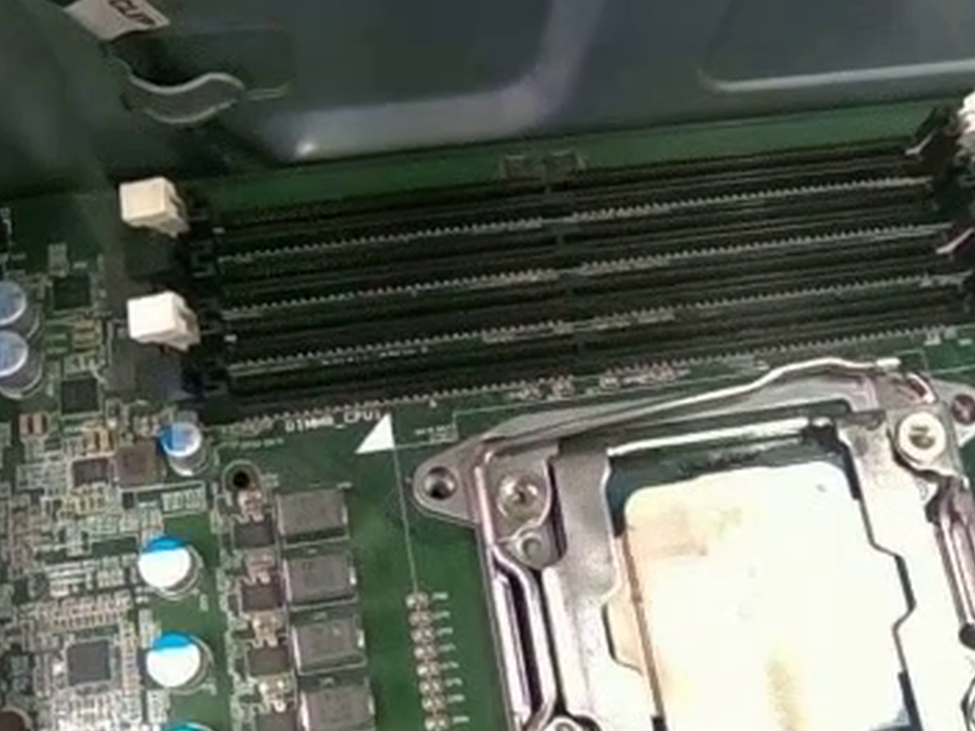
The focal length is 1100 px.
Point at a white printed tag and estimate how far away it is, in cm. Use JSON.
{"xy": [120, 12], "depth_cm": 15.8}
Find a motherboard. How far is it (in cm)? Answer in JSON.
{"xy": [206, 593], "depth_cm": 17.8}
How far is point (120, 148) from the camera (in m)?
0.190
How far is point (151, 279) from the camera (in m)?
0.178
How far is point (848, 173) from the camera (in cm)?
20.6
